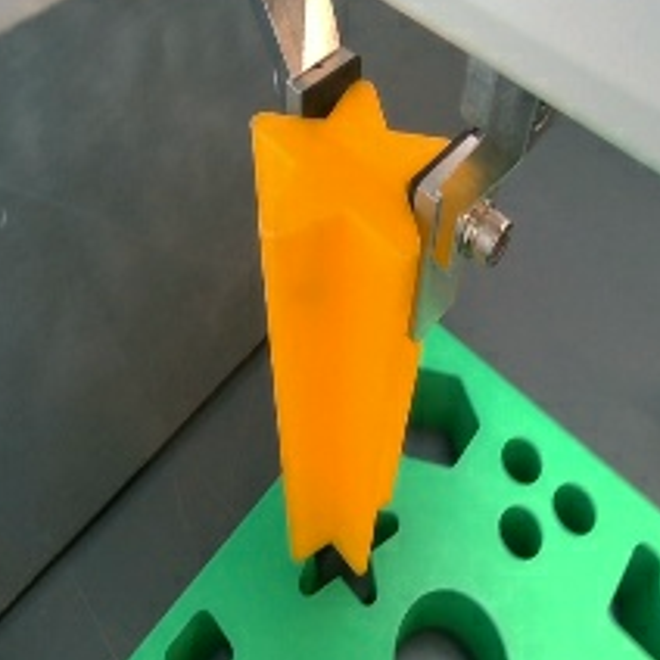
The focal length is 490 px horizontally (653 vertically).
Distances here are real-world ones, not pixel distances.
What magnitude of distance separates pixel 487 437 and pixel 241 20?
28.1 centimetres

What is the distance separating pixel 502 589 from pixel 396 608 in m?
0.053

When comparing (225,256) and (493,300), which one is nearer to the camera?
(225,256)

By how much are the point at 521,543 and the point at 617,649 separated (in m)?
0.059

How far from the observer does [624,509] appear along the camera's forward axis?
9.80 inches

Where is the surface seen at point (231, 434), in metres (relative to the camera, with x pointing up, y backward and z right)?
(-0.055, -0.341, -0.068)

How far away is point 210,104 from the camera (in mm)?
352

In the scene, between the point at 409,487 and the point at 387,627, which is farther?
the point at 409,487

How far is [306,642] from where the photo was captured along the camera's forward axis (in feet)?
0.742

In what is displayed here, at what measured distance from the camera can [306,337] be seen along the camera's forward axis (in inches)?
5.22

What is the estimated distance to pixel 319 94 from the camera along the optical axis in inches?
5.33

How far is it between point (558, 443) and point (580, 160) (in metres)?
0.291

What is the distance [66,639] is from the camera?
27.8cm

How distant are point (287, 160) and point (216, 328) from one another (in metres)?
0.244

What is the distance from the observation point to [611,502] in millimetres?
251

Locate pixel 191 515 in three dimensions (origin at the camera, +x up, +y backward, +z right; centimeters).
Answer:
(-9.0, -31.2, -8.9)

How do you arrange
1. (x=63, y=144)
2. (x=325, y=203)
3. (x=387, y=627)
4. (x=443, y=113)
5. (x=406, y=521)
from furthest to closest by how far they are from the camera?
(x=443, y=113) → (x=63, y=144) → (x=406, y=521) → (x=387, y=627) → (x=325, y=203)

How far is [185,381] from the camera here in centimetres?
34.1

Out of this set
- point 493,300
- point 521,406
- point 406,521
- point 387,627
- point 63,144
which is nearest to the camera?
point 387,627

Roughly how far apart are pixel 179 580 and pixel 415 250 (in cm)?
24.9

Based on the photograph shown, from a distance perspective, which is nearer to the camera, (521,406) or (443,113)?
(521,406)

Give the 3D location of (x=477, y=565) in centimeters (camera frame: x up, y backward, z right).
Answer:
(-8.9, -23.9, 7.4)

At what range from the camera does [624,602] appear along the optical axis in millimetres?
264
